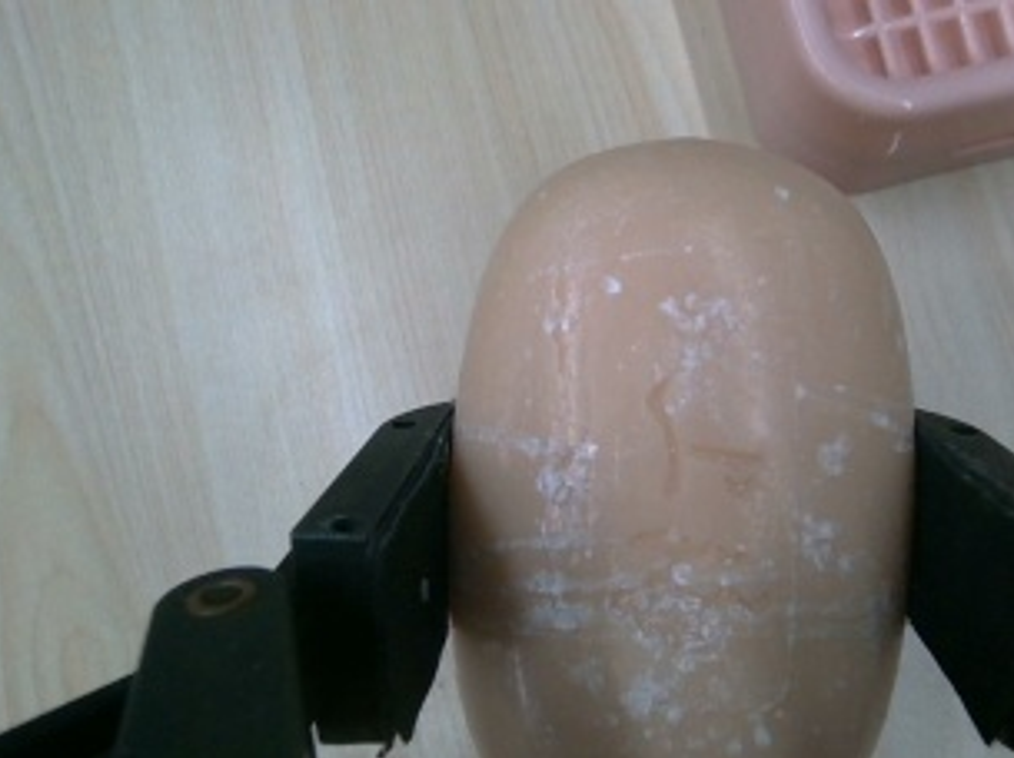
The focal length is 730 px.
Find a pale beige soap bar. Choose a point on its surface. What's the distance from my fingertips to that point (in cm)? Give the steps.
Where the fingertips would meet: pixel (657, 440), depth ≈ 11.2 cm
Pale beige soap bar: pixel (683, 477), depth ≈ 7.2 cm
Ahead = object depth − fingertip depth = 7.2 − 11.2 = -4.0 cm
Right of the fingertips ≈ -0.1 cm
Down from the fingertips ≈ 0.1 cm
Straight-line distance = √(ahead² + right² + down²) = √((-4.0)² + (-0.1)² + 0.1²) = 4.0 cm
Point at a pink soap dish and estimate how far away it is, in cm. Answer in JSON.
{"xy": [902, 91], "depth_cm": 13.0}
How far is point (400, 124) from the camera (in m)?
0.167
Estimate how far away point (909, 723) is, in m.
0.152
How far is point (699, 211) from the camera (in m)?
0.077
